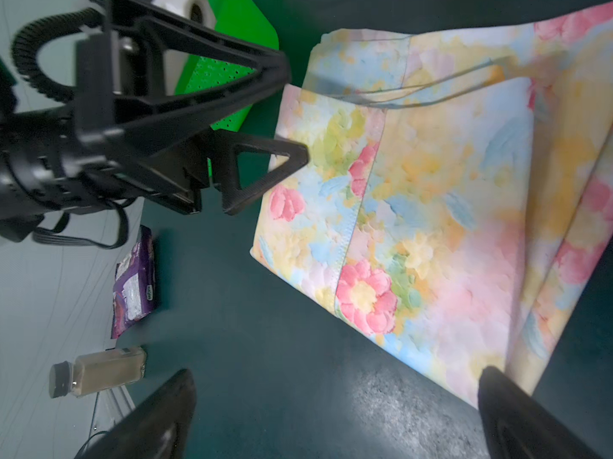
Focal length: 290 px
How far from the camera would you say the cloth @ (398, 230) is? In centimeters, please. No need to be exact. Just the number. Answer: 19
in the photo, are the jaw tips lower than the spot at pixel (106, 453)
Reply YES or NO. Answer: NO
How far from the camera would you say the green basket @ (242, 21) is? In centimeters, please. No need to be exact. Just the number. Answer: 27
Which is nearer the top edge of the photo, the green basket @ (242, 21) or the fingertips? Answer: the green basket @ (242, 21)
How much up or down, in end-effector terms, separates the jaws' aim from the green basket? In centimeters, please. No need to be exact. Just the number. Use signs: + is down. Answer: -13
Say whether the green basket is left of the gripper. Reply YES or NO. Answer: YES
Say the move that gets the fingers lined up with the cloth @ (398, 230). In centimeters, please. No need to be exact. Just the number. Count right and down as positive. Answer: 5, 0
